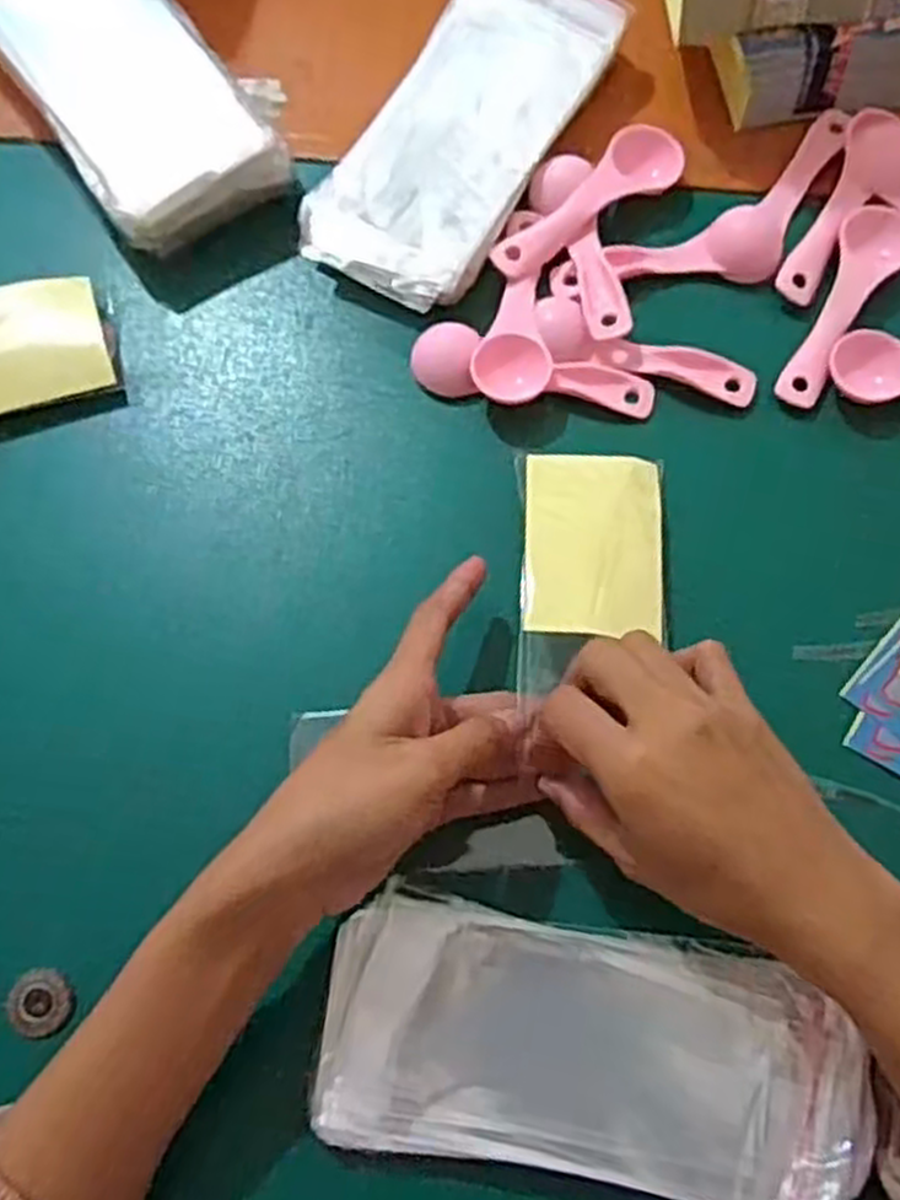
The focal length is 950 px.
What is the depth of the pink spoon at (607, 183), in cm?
46.8
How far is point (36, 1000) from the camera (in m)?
0.359
